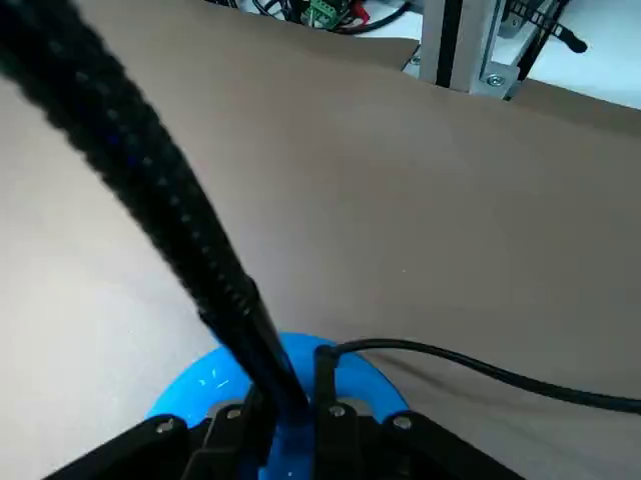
measured depth of the spot at pixel <590, 65> (cm): 28.3
the spot at pixel <222, 431> to the spot at pixel <4, 256> straight line (cm): 25.8
the spot at pixel <590, 65> → the spot at pixel <396, 380> length (cm): 27.2
the spot at pixel <590, 307> depth value (cm): 19.2
range the spot at pixel <288, 426> to the spot at pixel <257, 109> (cm): 24.0
nearer of the spot at pixel <257, 109> and the spot at pixel <222, 431>: spot at pixel <222, 431>
